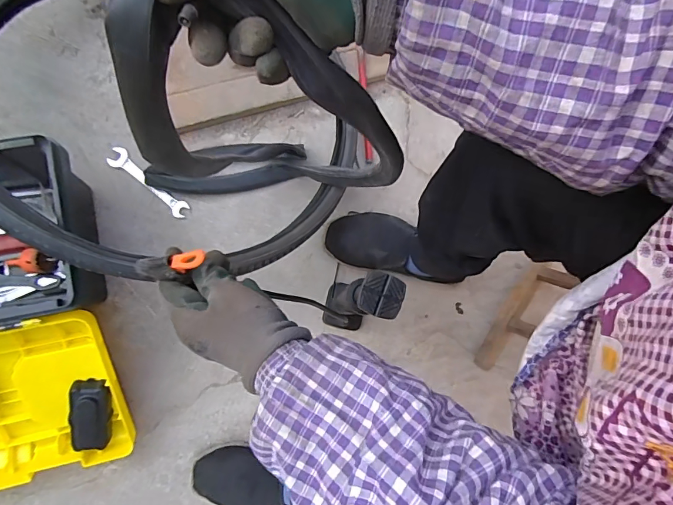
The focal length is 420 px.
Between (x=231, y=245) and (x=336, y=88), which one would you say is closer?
(x=336, y=88)

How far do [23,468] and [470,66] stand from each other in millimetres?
752

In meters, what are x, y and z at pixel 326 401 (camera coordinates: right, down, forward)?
(-0.007, 0.102, 0.285)

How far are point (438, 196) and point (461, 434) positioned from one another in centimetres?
27.5

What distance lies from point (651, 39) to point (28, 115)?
0.828 m

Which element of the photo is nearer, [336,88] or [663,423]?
[663,423]

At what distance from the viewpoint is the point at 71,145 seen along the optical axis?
70.4cm

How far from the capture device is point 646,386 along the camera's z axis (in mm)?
191

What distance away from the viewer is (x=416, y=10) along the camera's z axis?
20.5cm

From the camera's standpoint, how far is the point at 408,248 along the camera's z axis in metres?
0.684

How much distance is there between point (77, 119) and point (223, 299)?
57.5cm

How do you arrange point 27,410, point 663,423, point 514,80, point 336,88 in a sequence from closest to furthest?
1. point 663,423
2. point 514,80
3. point 336,88
4. point 27,410

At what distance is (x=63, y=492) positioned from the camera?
61.7 cm

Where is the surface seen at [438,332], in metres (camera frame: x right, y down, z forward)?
(0.182, 0.142, 0.747)

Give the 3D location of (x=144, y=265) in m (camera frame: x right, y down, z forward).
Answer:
(-0.159, 0.010, 0.347)

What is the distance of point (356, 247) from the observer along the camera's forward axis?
69.8 centimetres

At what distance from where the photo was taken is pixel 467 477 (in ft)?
0.847

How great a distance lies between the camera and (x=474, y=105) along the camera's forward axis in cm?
24.1

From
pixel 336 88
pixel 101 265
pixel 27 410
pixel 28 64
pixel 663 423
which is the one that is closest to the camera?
pixel 663 423

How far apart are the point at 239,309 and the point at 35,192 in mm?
513

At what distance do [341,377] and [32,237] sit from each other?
0.410m

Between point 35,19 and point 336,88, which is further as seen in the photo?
point 35,19

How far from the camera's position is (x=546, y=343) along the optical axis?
1.362 ft
